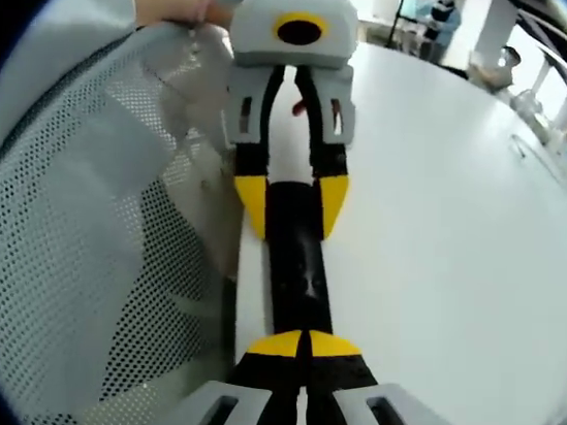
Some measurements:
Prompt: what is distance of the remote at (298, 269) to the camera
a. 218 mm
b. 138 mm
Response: b

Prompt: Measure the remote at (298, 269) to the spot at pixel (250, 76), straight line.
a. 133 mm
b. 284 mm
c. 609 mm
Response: a

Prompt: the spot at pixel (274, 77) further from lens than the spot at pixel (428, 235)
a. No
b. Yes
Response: a

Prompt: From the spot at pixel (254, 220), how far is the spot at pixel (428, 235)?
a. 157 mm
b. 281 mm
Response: a

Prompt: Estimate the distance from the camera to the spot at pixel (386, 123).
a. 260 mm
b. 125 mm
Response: a

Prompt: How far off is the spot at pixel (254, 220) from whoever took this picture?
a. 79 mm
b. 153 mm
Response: b

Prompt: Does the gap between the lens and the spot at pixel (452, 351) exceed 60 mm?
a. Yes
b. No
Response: a

